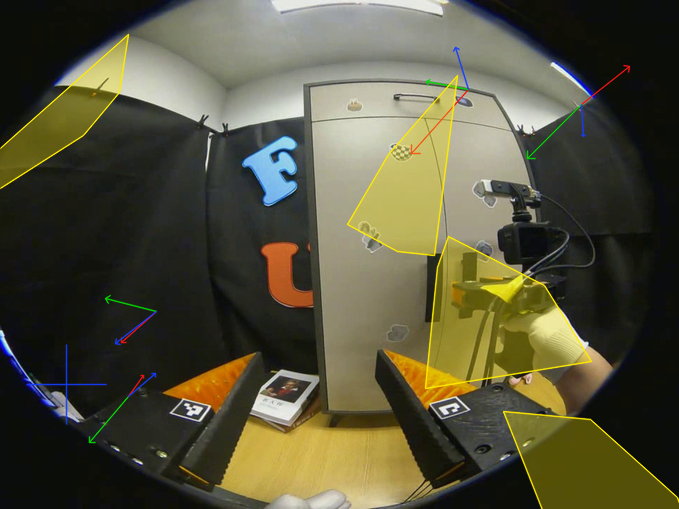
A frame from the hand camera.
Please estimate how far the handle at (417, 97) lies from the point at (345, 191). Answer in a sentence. The estimated distance from the point at (345, 191) to the handle at (417, 97) is 33.8 centimetres.
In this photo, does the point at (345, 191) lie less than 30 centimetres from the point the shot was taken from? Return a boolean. False
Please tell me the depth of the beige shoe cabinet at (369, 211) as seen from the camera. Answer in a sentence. Looking through the camera, the beige shoe cabinet at (369, 211) is about 41.9 centimetres away.
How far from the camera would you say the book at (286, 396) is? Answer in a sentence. Looking through the camera, the book at (286, 396) is about 53.3 centimetres away.
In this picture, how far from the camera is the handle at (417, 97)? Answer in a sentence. From the lens, the handle at (417, 97) is about 39.0 centimetres away.
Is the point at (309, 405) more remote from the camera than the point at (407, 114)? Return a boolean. True
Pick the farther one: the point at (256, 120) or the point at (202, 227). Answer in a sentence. Between the point at (202, 227) and the point at (256, 120), the one that lies farther from the camera is the point at (256, 120).
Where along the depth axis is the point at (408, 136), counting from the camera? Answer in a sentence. The distance between the lens and the point at (408, 136) is 40.2 centimetres.
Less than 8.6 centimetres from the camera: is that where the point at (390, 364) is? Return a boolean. False
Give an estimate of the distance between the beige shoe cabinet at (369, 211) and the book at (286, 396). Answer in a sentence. Between the beige shoe cabinet at (369, 211) and the book at (286, 396), the distance is 61.5 centimetres.
